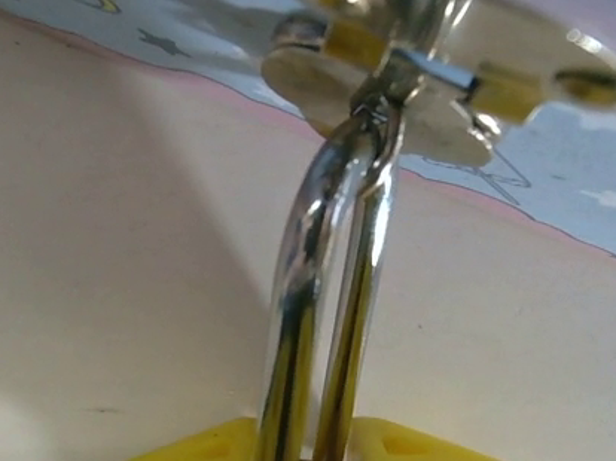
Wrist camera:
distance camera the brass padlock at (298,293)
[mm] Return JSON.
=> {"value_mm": 59}
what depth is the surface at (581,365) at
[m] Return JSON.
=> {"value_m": 0.097}
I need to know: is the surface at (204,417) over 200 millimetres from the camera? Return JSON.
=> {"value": false}
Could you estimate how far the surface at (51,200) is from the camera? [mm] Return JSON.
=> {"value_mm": 93}
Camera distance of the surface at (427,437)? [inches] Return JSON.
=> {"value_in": 3.2}
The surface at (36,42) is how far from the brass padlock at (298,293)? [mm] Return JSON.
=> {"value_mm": 65}
